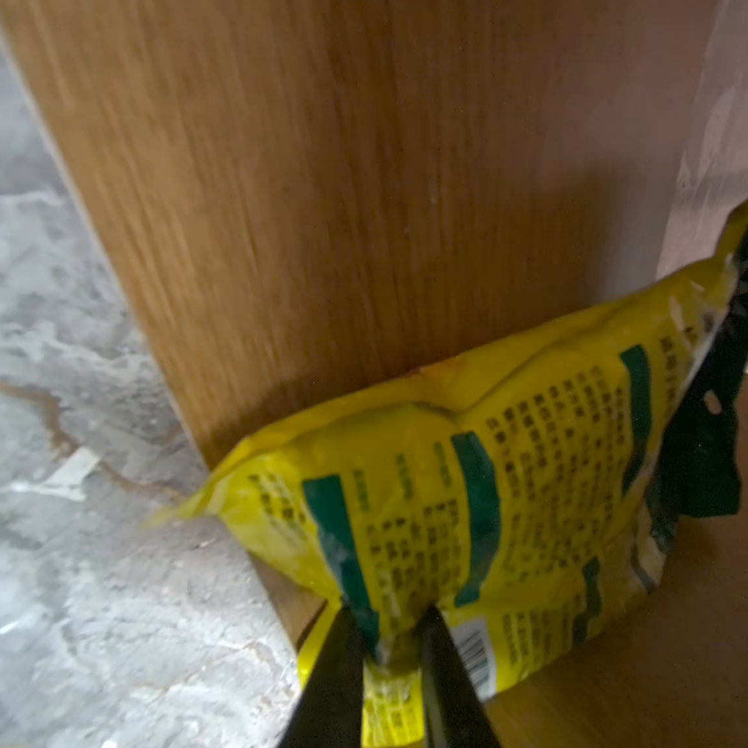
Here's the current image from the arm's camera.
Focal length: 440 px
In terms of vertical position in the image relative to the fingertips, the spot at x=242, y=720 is further down.
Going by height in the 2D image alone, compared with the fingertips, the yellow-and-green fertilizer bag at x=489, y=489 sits higher.
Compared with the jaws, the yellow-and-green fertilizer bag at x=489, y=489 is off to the right.
